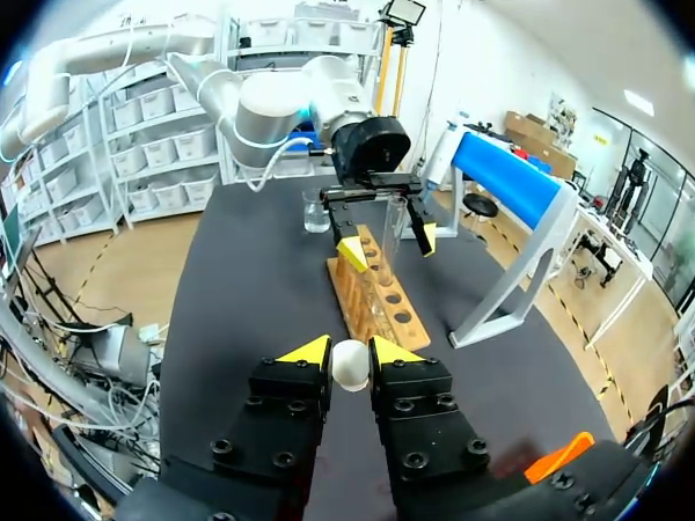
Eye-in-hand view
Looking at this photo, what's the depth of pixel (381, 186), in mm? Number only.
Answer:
288
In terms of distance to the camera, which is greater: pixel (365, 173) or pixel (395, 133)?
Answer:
pixel (365, 173)
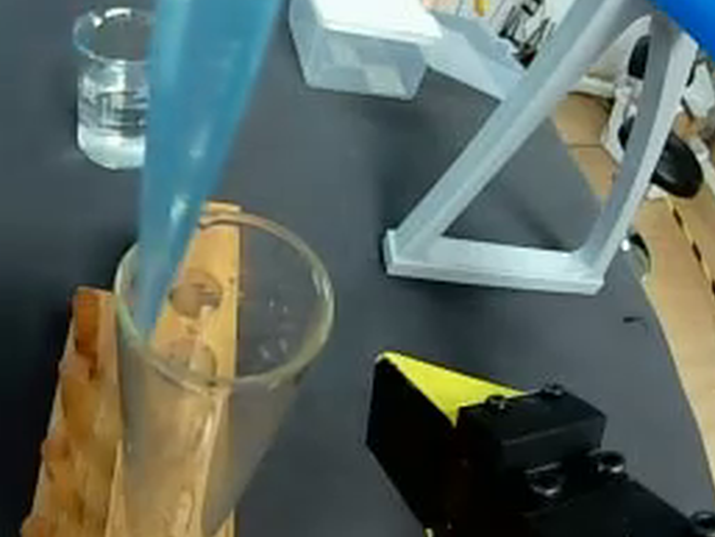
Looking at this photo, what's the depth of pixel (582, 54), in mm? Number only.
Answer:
254
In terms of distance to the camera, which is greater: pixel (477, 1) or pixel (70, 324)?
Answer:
pixel (477, 1)
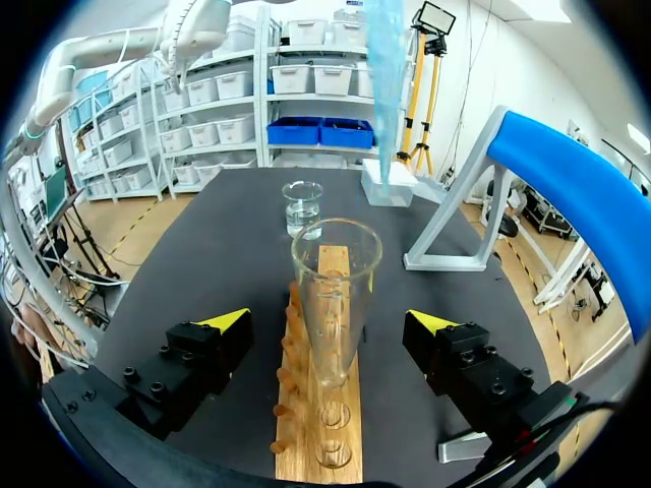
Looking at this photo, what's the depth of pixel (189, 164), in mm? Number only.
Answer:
1882
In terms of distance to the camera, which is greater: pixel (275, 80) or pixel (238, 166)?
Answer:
pixel (238, 166)
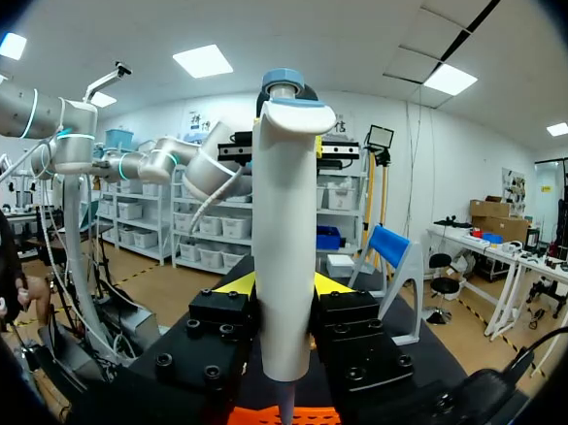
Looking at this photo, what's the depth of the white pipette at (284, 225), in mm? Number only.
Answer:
109
